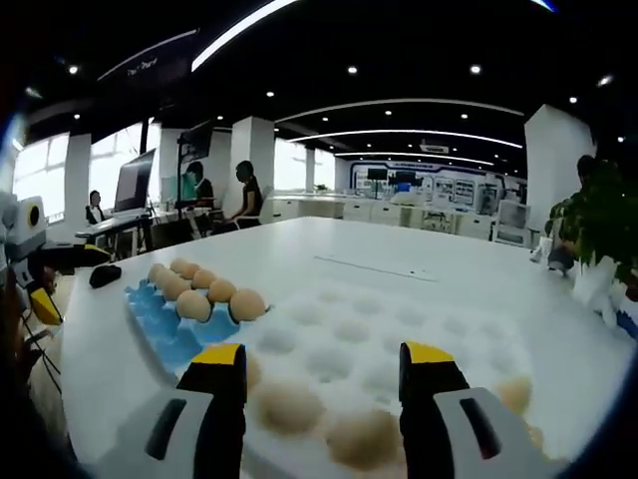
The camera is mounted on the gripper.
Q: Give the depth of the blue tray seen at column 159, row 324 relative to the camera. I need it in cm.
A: 17.6
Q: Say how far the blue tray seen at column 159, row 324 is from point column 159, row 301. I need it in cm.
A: 4.7
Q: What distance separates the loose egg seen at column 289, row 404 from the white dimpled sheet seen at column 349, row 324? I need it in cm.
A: 11.3
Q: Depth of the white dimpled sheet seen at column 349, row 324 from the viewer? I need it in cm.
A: 20.7
